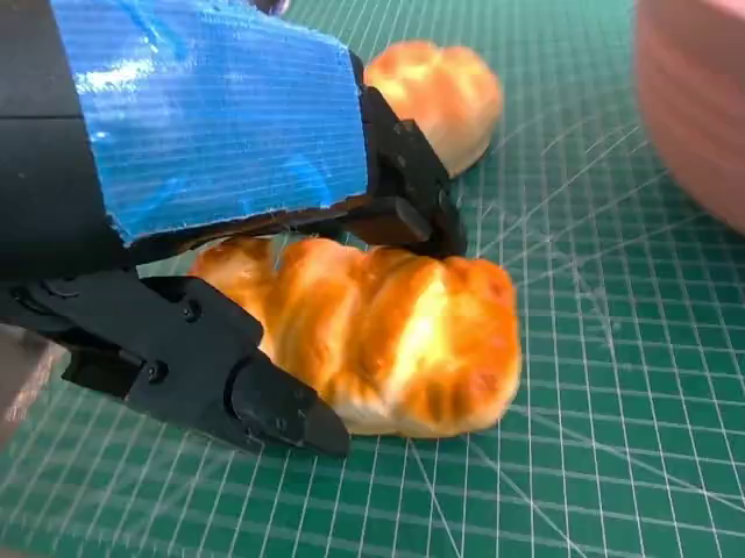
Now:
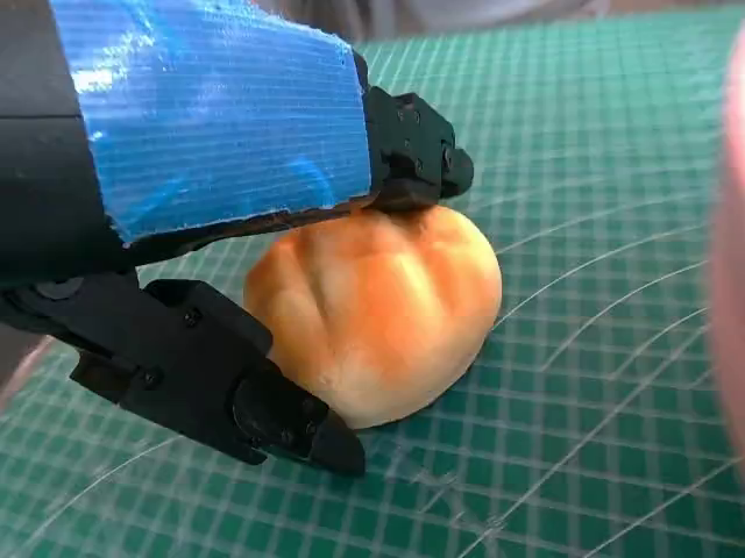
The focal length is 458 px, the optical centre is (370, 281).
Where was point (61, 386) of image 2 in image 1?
hidden
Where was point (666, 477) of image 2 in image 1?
[619, 188]
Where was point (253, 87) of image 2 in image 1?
moved
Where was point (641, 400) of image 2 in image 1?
[605, 160]
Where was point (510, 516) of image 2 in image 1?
[535, 210]
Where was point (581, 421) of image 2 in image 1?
[571, 170]
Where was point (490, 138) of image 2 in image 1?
[497, 39]
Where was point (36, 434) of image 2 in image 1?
hidden
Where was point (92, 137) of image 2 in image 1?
on the gripper
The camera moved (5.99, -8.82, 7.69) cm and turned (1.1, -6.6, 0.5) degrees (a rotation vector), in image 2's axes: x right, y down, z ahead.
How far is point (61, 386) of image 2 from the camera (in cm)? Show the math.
In image 1: hidden, so can't triangulate
Estimated depth ~ 17.3 cm
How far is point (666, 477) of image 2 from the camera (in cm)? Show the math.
In image 1: (619, 188)
Lens distortion: small
With the camera's turn undone = (619, 188) rotated by (-1.1, 6.6, -0.5) degrees = (690, 188)
Shift in y = 188 - 477 = -289 px
Pixels from centre = 188 - 281 = -93 px
Depth = (focal length * move down - pixels from centre * move ahead) / shift = (458 * (-8.82) - (-93) * 7.69) / (-289) = (-4039.56 - (-715.17)) / (-289) = -3324.39 / (-289) = 11.5 cm
